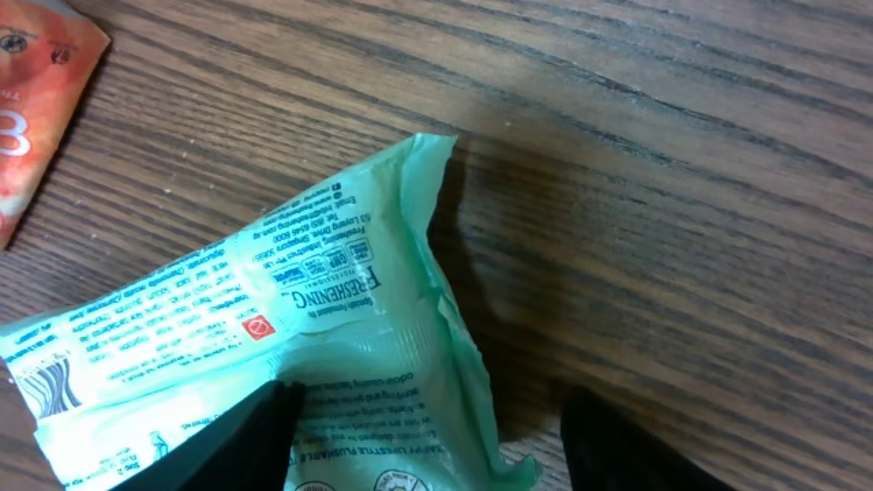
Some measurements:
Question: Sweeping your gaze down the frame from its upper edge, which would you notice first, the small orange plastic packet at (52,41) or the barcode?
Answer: The small orange plastic packet.

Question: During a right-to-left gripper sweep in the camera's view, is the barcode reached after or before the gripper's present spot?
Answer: After.

